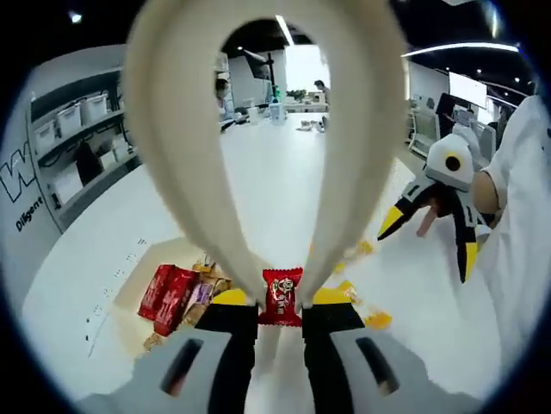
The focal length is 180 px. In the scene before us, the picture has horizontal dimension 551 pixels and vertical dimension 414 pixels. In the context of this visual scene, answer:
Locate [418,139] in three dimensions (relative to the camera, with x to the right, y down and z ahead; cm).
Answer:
(160.1, -77.5, 152.4)

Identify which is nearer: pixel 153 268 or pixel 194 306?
pixel 194 306

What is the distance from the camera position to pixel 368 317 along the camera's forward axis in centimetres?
14.0

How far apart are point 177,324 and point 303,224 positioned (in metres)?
0.227

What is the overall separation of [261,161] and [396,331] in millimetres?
514

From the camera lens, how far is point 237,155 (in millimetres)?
612

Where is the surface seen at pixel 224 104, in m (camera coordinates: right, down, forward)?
(-0.702, -1.298, 1.982)

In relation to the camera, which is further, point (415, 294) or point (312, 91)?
point (312, 91)

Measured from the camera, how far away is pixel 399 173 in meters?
0.411

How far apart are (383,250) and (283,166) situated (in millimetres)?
339

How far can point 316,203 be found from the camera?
12.91 inches

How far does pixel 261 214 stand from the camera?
317 millimetres

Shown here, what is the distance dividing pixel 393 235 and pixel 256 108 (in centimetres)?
116.4

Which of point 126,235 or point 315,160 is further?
point 315,160

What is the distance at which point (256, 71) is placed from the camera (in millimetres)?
1459

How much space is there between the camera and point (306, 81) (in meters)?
3.614

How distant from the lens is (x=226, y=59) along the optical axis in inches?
124.36

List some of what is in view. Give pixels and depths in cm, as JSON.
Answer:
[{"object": "red-wrapped candy", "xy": [281, 297], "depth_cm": 10.2}]
